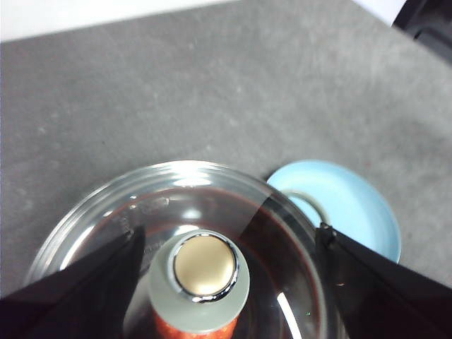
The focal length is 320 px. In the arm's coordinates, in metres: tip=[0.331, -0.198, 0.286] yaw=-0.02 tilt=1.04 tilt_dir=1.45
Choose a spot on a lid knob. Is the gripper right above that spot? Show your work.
Lid knob: pixel (203, 272)
Going straight down, the gripper lands at: (211, 295)
Error right in the image ≈ -0.006 m
Error up in the image ≈ 0.014 m
Image right, in the arm's axes = (cos(yaw), sin(yaw)) = (cos(-0.02), sin(-0.02)) = (1.000, -0.020)
Image up, in the arm's axes = (-sin(yaw), cos(yaw)) = (0.020, 1.000)
Move = error right × image right + error up × image up = -0.006 × (1.000, -0.020) + 0.014 × (0.020, 1.000) = (-0.006, 0.014) m
New position = tip + move = (0.331, -0.198) + (-0.006, 0.014) = (0.325, -0.184) m
Distance to move = √((-0.006)² + 0.014²) = 0.015 m
Lined up (within 0.02 m)? 0.015 < 0.02, so yes
